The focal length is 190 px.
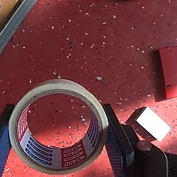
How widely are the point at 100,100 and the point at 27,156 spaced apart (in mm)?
160

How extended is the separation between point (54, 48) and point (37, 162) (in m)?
0.169

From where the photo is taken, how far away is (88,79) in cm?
24.9

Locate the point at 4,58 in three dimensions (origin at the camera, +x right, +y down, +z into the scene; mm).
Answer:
(-111, -38, 238)

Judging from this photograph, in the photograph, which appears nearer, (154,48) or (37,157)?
(37,157)

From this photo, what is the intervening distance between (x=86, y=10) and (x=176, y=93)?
0.168m

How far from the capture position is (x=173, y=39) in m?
0.260

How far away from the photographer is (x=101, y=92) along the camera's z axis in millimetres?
251

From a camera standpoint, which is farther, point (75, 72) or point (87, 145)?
point (75, 72)

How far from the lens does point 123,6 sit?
25.1cm

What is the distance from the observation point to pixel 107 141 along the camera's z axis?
10.2 centimetres

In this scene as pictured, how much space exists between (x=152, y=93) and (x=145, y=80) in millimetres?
21

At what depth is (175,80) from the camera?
25.1 cm

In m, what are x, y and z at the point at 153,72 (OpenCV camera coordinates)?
(0.090, -0.019, 0.257)

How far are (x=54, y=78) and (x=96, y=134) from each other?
15.0cm

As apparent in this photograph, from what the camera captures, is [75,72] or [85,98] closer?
[85,98]

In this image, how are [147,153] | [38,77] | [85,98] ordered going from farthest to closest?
[38,77]
[85,98]
[147,153]

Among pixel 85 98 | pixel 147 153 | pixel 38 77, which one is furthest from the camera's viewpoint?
pixel 38 77

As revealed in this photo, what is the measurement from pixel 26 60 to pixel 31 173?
15.7 cm

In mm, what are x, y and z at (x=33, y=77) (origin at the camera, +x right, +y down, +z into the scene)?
(-71, -14, 242)

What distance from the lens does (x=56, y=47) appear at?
0.797ft

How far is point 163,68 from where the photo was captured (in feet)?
0.822

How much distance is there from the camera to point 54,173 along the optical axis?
10.2 centimetres
